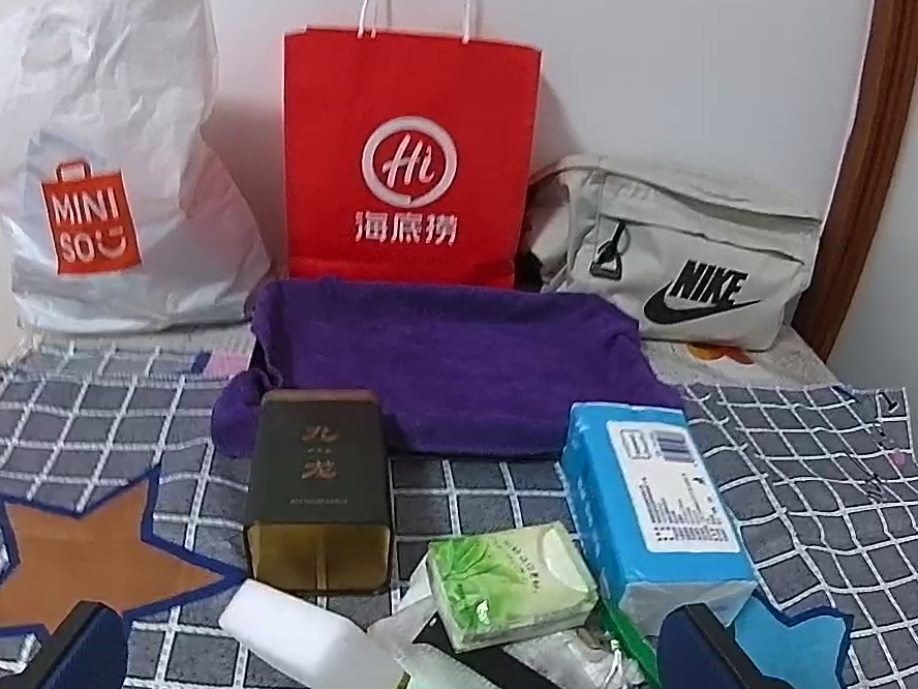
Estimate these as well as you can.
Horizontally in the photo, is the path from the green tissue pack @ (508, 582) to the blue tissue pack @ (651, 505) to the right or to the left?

Right

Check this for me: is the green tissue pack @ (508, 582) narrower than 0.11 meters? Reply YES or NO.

YES

